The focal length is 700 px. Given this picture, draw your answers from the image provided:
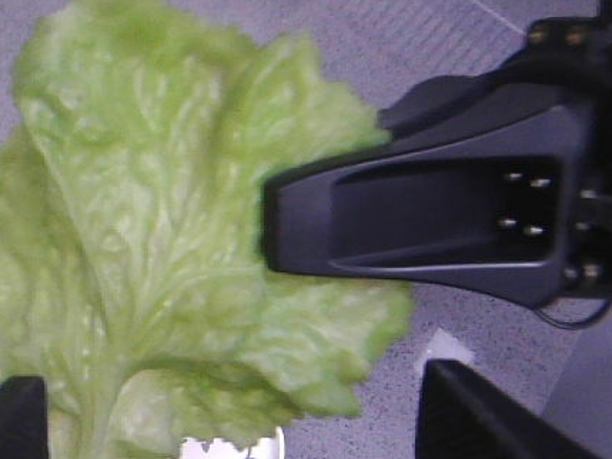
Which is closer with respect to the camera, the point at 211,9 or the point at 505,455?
the point at 505,455

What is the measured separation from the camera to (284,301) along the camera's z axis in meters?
0.174

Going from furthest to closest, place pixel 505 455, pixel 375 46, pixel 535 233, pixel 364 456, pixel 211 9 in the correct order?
pixel 375 46
pixel 211 9
pixel 364 456
pixel 535 233
pixel 505 455

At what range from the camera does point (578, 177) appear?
0.181 metres

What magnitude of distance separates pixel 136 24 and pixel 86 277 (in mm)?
62

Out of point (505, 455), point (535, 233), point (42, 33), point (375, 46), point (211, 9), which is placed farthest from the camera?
point (375, 46)

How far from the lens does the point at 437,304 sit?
599mm

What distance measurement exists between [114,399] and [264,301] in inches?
1.68

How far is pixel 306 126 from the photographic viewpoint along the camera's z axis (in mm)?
173

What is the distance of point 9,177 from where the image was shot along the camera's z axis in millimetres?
170

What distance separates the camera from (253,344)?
0.169 m

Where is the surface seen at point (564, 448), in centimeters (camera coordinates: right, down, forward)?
(3.2, 2.7, 9.3)

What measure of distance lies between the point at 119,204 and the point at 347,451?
0.366 metres

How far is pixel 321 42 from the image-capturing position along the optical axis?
30.64 inches

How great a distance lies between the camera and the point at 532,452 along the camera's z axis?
91 mm

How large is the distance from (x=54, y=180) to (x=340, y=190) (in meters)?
0.067

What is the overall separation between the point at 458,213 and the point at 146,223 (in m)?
0.079

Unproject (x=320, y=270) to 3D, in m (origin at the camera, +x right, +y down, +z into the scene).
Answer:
(0.003, 0.010, 0.170)

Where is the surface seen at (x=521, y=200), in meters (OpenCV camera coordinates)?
(0.055, -0.007, 0.189)

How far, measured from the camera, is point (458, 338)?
58.5 centimetres

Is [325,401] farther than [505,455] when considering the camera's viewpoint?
Yes

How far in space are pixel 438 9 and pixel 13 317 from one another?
831mm

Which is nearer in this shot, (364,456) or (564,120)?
(564,120)
